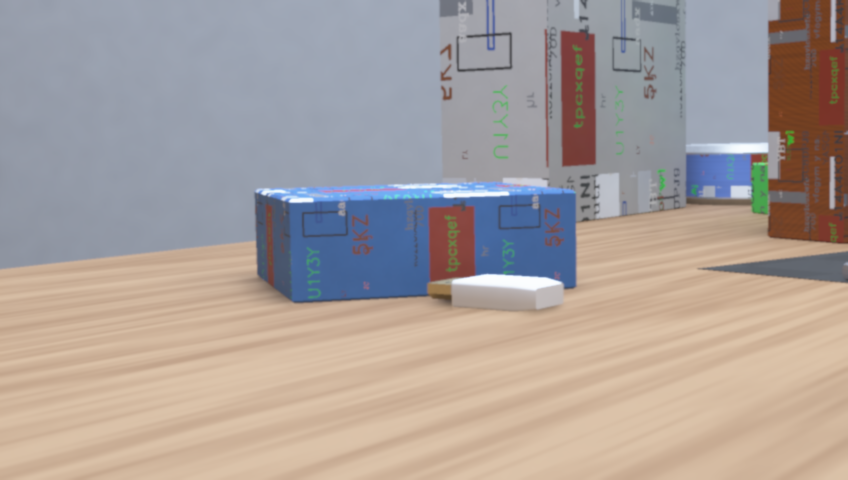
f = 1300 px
Query: Check: the plug located at (499, 292) nearer than 24cm to camera?
[A] No [B] Yes
Result: A
Query: Estimate how far from the lens the box located at (410, 237) is.
[A] 8.8cm [B] 17.9cm [C] 36.1cm
Result: C
Query: distance from camera to the spot at (215, 115)?
[A] 298.6cm [B] 647.2cm
Result: A
